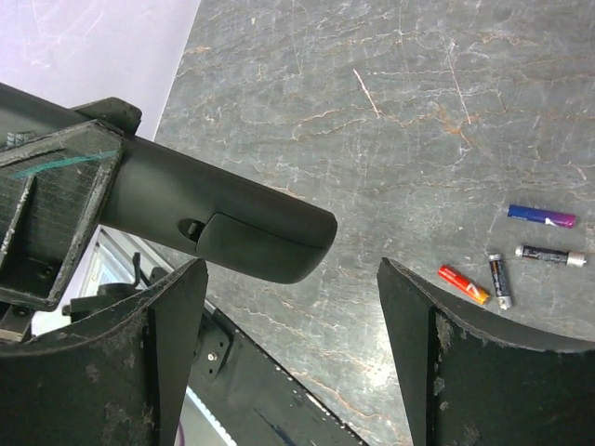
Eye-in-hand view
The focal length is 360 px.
(1) How far left or right should I steer the arm to line up with the batteries seen at [500, 281]? (in inches)
Solution: right by 6.4 in
(2) the depth at the batteries seen at [500, 281]? (in inches)
Solution: ~11.1 in
